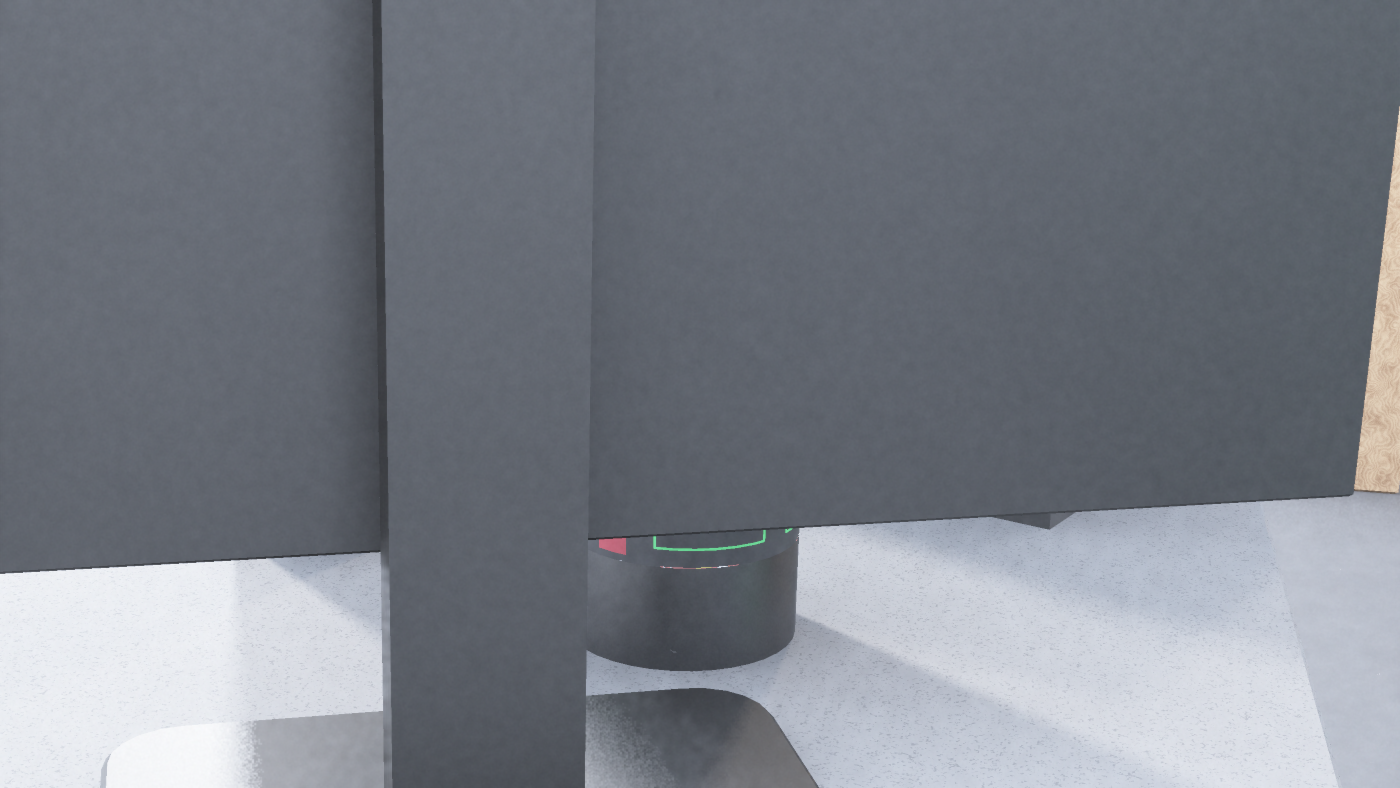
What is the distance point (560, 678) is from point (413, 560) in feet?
0.184

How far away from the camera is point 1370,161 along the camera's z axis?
0.645 m

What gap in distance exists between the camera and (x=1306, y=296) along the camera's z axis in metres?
0.653

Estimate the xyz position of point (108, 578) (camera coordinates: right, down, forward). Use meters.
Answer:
(-0.236, 0.074, 0.848)

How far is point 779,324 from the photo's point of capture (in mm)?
614

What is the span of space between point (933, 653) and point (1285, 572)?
1925 millimetres

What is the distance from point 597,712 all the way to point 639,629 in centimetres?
6.3

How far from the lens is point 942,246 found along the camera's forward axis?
619 mm

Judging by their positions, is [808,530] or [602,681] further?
[808,530]

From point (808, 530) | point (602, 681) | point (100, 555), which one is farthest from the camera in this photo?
point (808, 530)

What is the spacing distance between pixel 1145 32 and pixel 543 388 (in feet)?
0.671

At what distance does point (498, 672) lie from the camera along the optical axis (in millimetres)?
594

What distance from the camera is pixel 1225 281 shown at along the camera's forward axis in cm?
64.4

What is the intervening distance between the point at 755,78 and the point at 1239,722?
1.013 feet

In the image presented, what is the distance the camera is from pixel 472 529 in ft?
1.904

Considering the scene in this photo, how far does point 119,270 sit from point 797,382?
0.193 metres

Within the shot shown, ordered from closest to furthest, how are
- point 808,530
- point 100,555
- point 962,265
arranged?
point 100,555 < point 962,265 < point 808,530

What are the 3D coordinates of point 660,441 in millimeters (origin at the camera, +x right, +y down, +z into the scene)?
(-11, 14, 615)

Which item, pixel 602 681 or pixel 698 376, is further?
pixel 602 681

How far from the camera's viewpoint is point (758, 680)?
769 millimetres

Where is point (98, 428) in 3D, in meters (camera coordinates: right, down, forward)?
(-0.163, 0.009, 0.575)

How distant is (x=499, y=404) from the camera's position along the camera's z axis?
0.572 m
